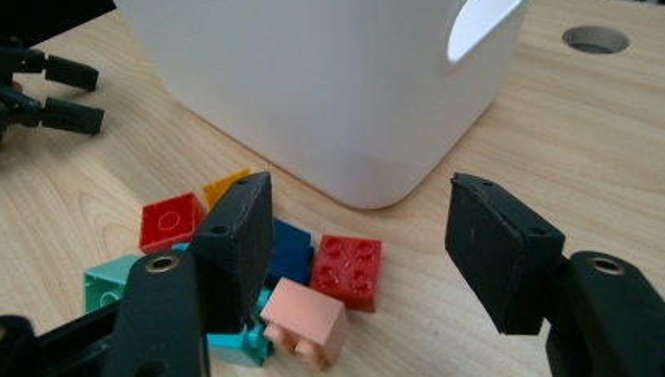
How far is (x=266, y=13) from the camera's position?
0.431ft

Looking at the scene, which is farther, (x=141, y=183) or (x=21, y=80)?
(x=21, y=80)

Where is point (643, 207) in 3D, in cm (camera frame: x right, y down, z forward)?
(17.4, 1.1, 19.6)

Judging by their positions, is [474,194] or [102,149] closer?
[474,194]

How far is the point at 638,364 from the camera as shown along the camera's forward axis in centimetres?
4.8

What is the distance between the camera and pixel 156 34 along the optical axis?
0.734ft

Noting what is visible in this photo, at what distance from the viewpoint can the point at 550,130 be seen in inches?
9.53

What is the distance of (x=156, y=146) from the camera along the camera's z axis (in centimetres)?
28.3

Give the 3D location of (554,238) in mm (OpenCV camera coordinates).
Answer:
(45, 10, 71)

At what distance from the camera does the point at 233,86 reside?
197mm

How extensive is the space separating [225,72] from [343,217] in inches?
4.21

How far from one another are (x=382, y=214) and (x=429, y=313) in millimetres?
64

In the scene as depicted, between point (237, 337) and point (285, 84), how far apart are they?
0.111 m

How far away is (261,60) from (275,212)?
3.91 inches

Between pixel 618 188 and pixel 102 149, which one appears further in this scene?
pixel 102 149

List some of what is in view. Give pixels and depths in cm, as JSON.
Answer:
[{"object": "mint brick", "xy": [109, 283], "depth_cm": 18.2}, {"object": "salmon brick", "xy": [306, 319], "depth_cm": 14.6}, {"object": "red brick", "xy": [347, 269], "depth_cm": 17.2}, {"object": "navy brick", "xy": [290, 249], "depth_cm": 18.2}]

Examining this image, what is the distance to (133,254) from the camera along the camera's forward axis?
0.218 m

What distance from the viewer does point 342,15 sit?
11.3 cm
